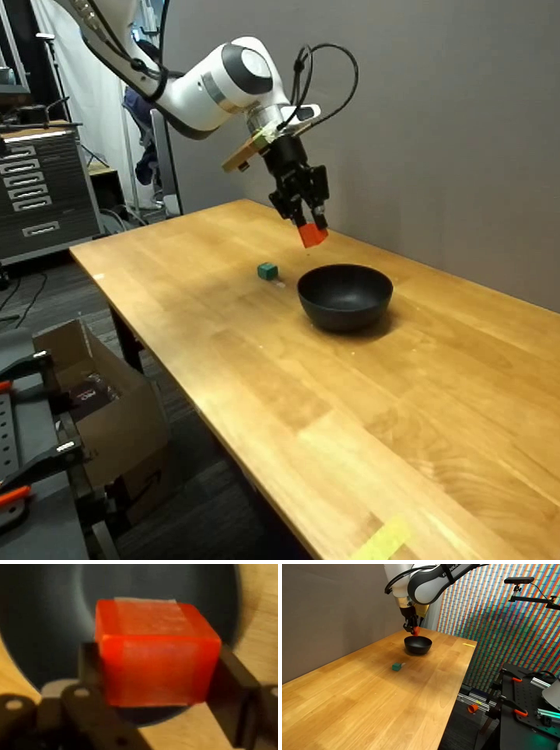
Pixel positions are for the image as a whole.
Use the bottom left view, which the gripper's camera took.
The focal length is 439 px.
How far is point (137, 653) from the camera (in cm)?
15.0
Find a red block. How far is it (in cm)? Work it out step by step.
Pixel: (159, 664)
Endpoints: (98, 653), (219, 653)
Apparent size = 219 - 98 = 121 px
Real size ≈ 4.2 cm
Distance = focal length * real size / apparent size = 439 * 4.2 / 121 = 15.2 cm
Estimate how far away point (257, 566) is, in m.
0.28
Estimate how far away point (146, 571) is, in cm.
30.5
